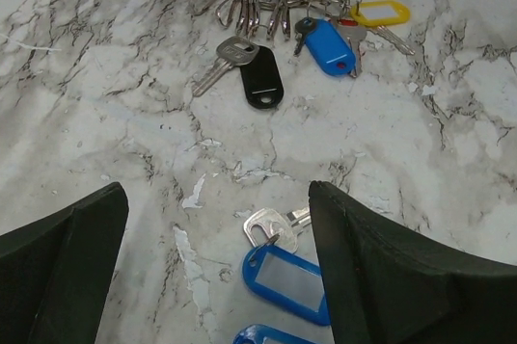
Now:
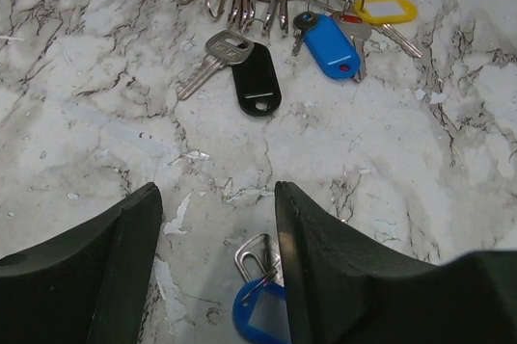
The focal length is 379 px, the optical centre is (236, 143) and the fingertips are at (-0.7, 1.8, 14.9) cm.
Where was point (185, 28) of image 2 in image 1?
[199, 35]
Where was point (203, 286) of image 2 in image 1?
[216, 251]
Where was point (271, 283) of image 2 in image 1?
[274, 247]
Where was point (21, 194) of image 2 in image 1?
[62, 175]
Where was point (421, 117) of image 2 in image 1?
[413, 107]
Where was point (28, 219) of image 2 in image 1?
[68, 196]
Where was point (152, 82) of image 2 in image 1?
[171, 82]
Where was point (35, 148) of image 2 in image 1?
[73, 139]
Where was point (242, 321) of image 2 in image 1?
[250, 279]
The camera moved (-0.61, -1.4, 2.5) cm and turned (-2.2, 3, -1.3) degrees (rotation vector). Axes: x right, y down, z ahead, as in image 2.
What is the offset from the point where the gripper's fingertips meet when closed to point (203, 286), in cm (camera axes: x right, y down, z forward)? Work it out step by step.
Same point in image 1: (216, 251)
Lens distortion: small
With the camera's turn undone = (216, 251) rotated by (2.2, -3, 1.3) degrees = (194, 235)
Shift in y = 235 - 286 = -51 px
Pixels from centre = 235 - 143 = 92 px
Depth = (focal length × move down - pixels from centre × move ahead) / shift = (379 × (-1.4) - 92 × 2.5) / (-51) = (-530.6 - 230) / (-51) = -760.6 / (-51) = 14.9 cm
Right of the camera = (x - centre x) × depth / focal length = (203 - 236) × 14.9 / 379 = -1.3 cm
Down from the camera = (y - centre y) × depth / focal length = (286 - 143) × 14.9 / 379 = 5.6 cm
Offset = (right, down, depth) - fingertips = (-1.3, 5.6, 14.9) - (-0.7, 1.8, 14.9) = (-0.6, 3.8, 0.0) cm
Would the fingertips close on that exact spot? no
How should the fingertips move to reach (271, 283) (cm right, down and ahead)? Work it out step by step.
Same point in image 1: (274, 247)
Lens distortion: small
With the camera's turn undone = (274, 247) rotated by (2.2, -3, 1.3) degrees = (252, 232)
Shift in y = 232 - 283 = -51 px
Pixels from centre = 232 - 143 = 89 px
Depth = (focal length × move down - pixels from centre × move ahead) / shift = (379 × (-1.4) - 89 × 2.5) / (-51) = (-530.6 - 222.5) / (-51) = -753.1 / (-51) = 14.8 cm
Right of the camera = (x - centre x) × depth / focal length = (271 - 236) × 14.8 / 379 = 1.4 cm
Down from the camera = (y - centre y) × depth / focal length = (283 - 143) × 14.8 / 379 = 5.5 cm
Offset = (right, down, depth) - fingertips = (1.4, 5.5, 14.8) - (-0.7, 1.8, 14.9) = (2.1, 3.7, -0.1) cm
Would the fingertips close on that exact spot? no
